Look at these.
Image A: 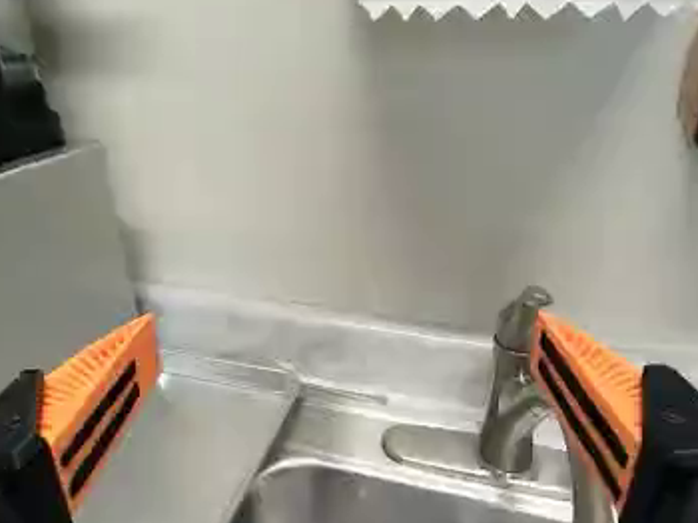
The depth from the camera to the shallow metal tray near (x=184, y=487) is 51cm.
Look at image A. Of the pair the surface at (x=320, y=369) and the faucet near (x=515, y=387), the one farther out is the surface at (x=320, y=369).
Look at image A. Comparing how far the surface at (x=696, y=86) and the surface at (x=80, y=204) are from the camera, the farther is the surface at (x=80, y=204).
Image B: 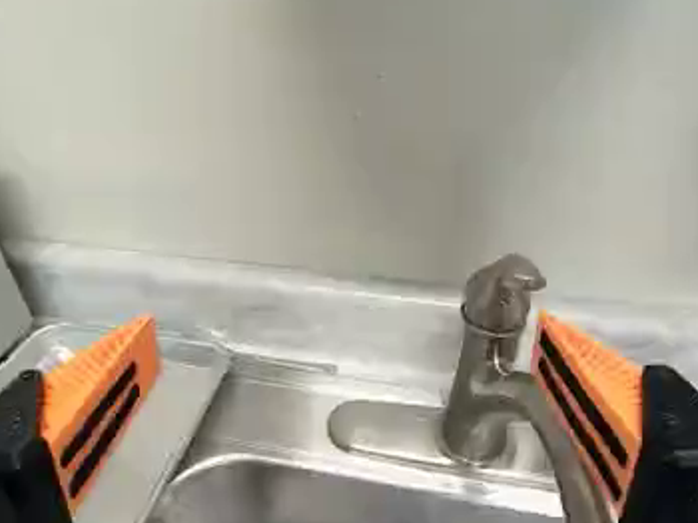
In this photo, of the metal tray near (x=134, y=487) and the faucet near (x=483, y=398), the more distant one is the metal tray.
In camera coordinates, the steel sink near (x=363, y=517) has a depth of 45cm.
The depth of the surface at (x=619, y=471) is 13cm.
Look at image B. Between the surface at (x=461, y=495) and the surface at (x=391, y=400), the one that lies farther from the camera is the surface at (x=391, y=400).
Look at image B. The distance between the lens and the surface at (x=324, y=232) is 47cm.
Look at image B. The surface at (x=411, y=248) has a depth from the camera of 47cm.
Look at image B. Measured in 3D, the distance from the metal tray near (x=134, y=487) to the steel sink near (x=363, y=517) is 20cm.
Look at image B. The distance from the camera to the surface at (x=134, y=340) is 17cm.
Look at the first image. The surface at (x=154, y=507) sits 49cm from the camera.
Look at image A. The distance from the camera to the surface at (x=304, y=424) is 59cm.
